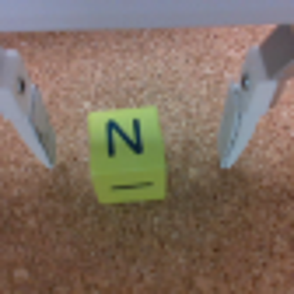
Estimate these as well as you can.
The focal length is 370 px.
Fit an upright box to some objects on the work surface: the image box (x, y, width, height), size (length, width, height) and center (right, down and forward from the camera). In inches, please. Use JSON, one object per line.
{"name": "yellow-green cube", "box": [88, 105, 80, 98], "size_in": [2.5, 1.4, 1.4], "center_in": [-0.4, -0.2, 7.6]}

